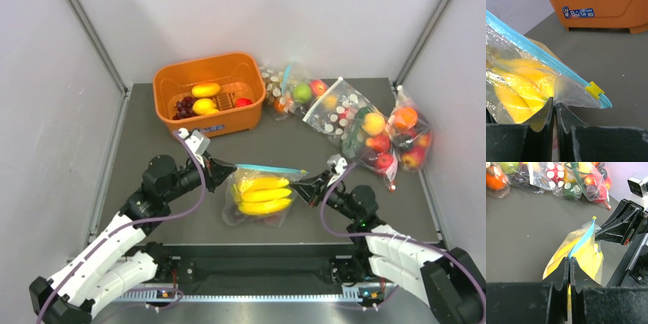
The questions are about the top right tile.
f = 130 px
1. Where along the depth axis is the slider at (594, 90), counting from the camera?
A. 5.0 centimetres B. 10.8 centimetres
B.
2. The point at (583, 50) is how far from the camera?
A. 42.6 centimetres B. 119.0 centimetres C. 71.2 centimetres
A.
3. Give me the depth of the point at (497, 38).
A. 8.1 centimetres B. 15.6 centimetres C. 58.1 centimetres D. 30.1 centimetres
B.
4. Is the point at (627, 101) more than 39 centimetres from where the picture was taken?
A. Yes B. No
B.
